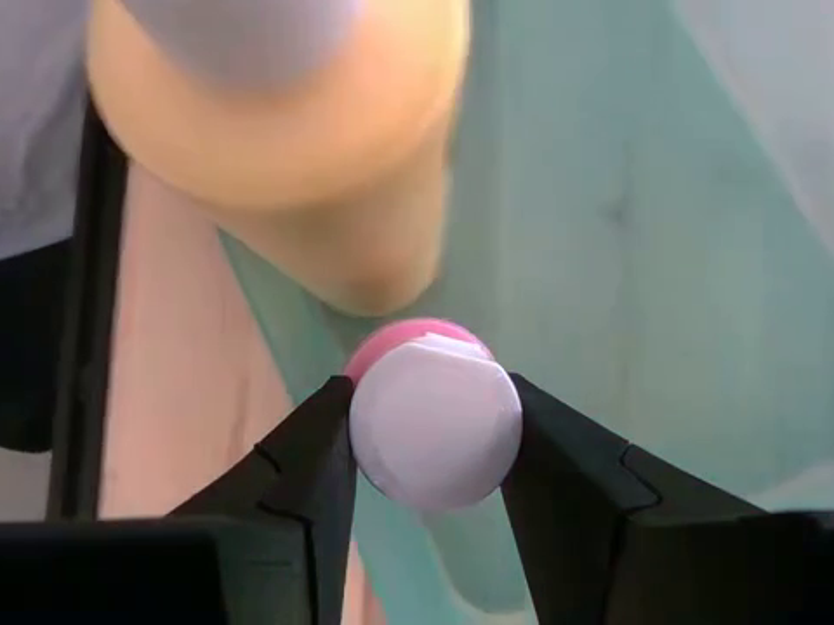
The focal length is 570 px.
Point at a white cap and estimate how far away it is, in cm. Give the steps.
Pixel: (438, 401)
Opposite edges: (350, 422), (520, 422)
Apparent size = 520 - 350 = 170 px
Physical size: about 2.7 cm
Depth = focal length * physical size / apparent size = 570 * 2.7 / 170 = 9.1 cm
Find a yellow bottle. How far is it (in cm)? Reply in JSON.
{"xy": [275, 101], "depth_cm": 6.8}
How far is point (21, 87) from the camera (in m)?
0.351
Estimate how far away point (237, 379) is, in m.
0.204
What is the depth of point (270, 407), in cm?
20.2
